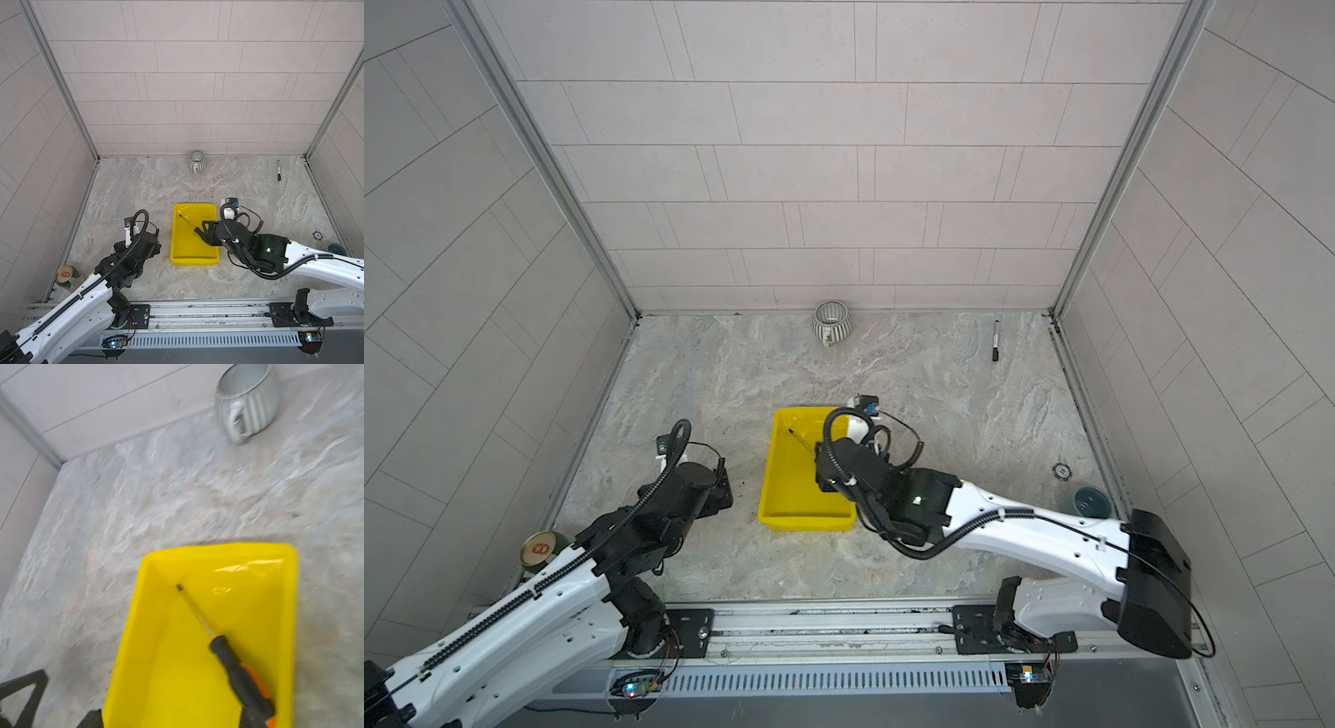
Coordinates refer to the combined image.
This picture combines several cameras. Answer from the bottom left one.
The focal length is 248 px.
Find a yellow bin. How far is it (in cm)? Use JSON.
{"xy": [131, 651], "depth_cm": 29.7}
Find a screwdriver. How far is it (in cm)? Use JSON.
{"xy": [238, 673], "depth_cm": 26.8}
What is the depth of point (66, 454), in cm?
72.2
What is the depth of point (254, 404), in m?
0.39
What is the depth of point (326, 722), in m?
0.23
